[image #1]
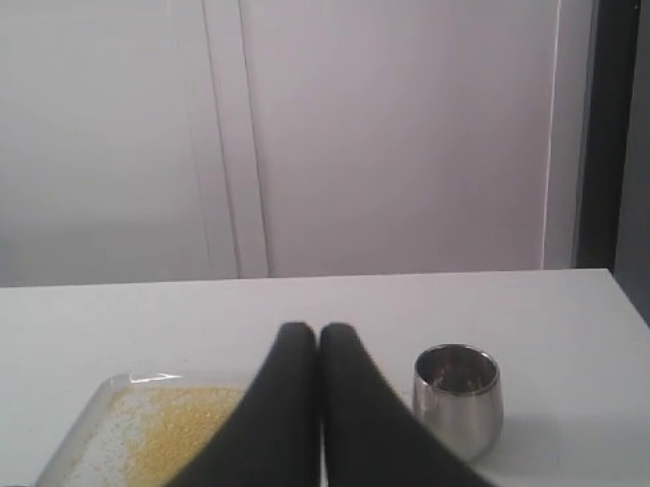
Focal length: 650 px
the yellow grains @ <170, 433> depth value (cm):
62.8
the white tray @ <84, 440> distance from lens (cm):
62.8
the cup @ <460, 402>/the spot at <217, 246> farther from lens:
spot at <217, 246>
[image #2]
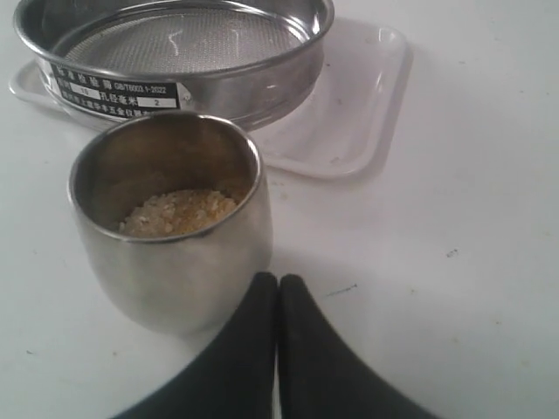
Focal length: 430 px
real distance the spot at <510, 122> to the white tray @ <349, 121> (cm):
11.2
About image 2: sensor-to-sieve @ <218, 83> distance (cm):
24.0
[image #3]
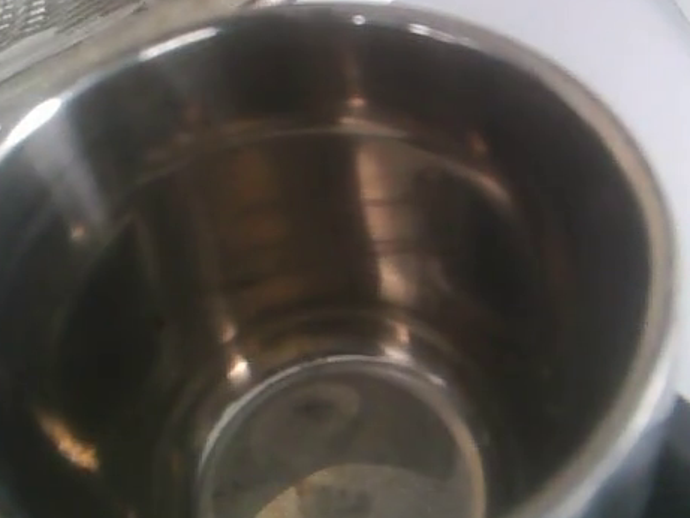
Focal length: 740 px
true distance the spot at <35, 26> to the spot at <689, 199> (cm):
64.2
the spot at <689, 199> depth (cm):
70.1
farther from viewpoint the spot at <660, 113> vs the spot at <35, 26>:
spot at <660, 113>
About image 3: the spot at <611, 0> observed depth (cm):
75.1
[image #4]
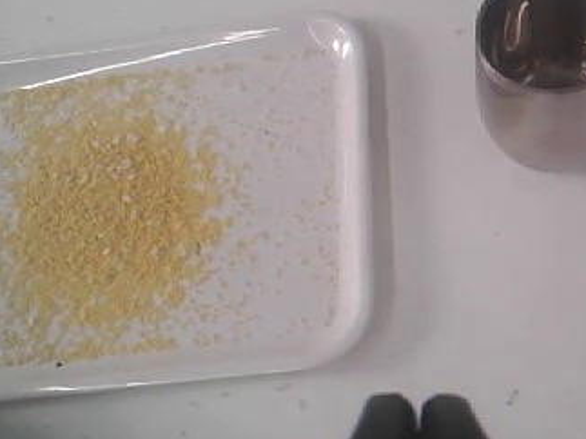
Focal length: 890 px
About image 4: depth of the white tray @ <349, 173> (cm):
44.9
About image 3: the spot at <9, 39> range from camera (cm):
20.8
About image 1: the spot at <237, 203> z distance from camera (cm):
130.1
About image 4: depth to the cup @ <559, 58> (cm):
41.7
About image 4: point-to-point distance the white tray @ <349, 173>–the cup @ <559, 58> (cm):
11.6
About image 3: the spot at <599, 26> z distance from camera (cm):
75.5
